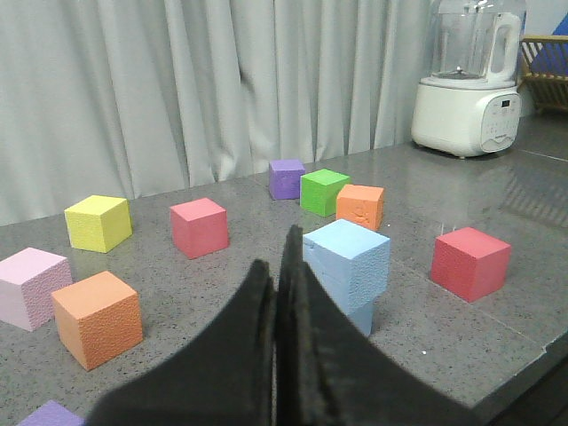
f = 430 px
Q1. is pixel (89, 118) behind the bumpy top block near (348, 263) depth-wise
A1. Yep.

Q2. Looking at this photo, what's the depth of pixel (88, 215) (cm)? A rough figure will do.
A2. 60 centimetres.

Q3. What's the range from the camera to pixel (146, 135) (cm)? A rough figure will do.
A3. 77 centimetres.

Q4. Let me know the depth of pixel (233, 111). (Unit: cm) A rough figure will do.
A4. 86 centimetres.

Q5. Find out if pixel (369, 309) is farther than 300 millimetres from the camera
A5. Yep.

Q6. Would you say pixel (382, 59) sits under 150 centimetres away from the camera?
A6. Yep.

